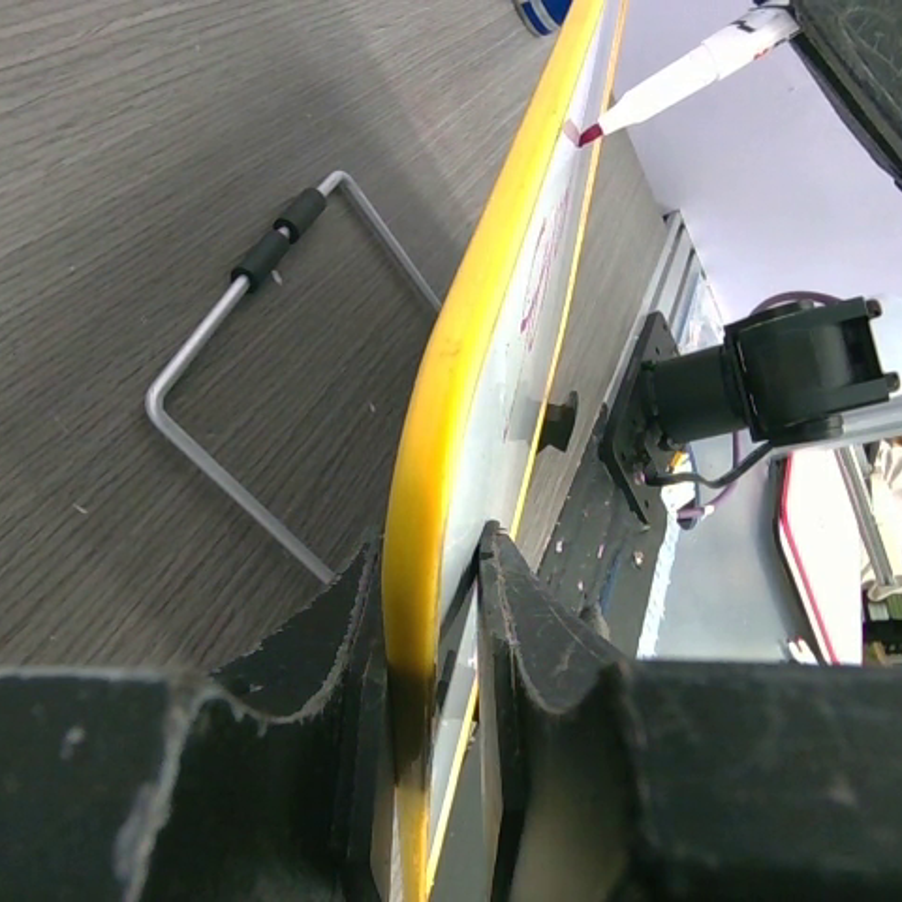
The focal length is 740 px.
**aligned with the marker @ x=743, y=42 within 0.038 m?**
Nope.

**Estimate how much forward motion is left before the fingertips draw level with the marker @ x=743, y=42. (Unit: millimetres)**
100 mm.

